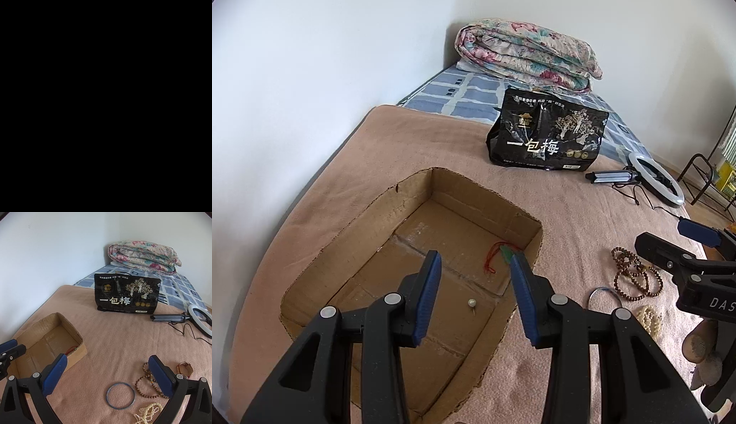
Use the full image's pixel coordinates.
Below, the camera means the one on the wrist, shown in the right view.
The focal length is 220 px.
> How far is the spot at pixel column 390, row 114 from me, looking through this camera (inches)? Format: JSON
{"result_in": 17.8}
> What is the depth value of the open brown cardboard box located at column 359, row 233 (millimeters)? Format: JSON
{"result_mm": 213}
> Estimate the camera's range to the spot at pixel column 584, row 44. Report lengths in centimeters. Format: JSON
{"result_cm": 72.5}
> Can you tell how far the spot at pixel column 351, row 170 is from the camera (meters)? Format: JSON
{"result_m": 0.333}
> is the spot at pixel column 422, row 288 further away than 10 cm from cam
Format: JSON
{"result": false}
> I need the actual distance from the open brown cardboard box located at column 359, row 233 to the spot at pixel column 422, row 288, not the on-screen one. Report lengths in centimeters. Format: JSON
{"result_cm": 16.7}
